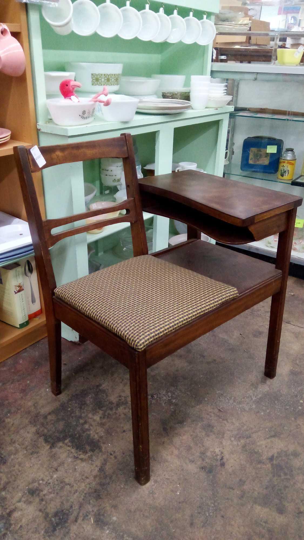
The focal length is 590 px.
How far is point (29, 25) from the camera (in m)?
2.078
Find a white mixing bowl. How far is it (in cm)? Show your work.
Position in the image: (71, 111)
Edges: (49, 109), (94, 112)
Size in pixels = sqrt((94 - 49)^2 + (112 - 109)^2) = 45 px
Physical size: about 16.4 cm
Depth = focal length * physical size / size in pixels = 590 * 16.4 / 45 = 215.0 cm
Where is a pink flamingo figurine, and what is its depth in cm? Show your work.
Position in the image: (73, 97)
Edges: (59, 86), (111, 100)
Size in pixels = sqrt((111 - 59)^2 + (100 - 86)^2) = 54 px
Physical size: about 20.0 cm
Depth = focal length * physical size / size in pixels = 590 * 20.0 / 54 = 218.5 cm
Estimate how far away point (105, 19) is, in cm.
234.6
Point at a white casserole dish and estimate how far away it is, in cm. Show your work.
Position in the image: (96, 75)
Edges: (66, 67), (119, 78)
Size in pixels = sqrt((119 - 66)^2 + (78 - 67)^2) = 54 px
Physical size: about 22.5 cm
Depth = focal length * physical size / size in pixels = 590 * 22.5 / 54 = 245.8 cm
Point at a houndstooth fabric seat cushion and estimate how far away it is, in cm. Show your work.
Position in the image: (144, 298)
Edges: (58, 297), (236, 295)
Size in pixels = sqrt((236 - 58)^2 + (297 - 295)^2) = 178 px
Physical size: about 57.6 cm
Depth = focal length * physical size / size in pixels = 590 * 57.6 / 178 = 190.9 cm
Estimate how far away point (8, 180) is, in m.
2.408
